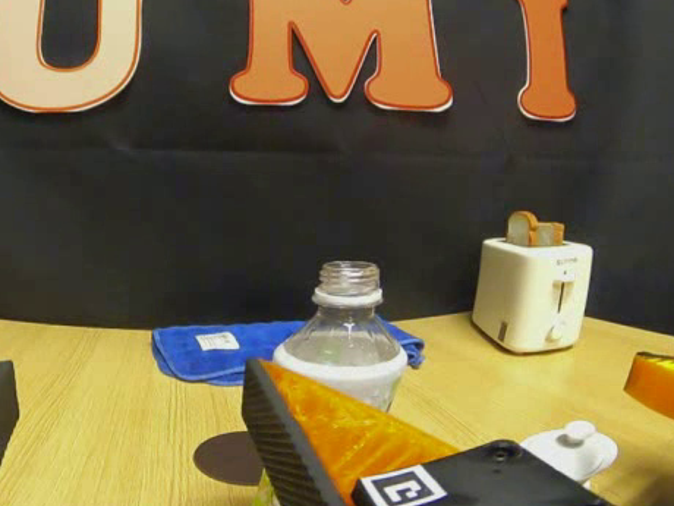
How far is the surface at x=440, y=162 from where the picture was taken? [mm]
~782 mm
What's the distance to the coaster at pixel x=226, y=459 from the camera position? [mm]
~381 mm
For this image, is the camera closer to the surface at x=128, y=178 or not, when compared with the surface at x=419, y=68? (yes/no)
yes
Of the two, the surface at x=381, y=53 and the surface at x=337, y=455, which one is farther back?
the surface at x=381, y=53
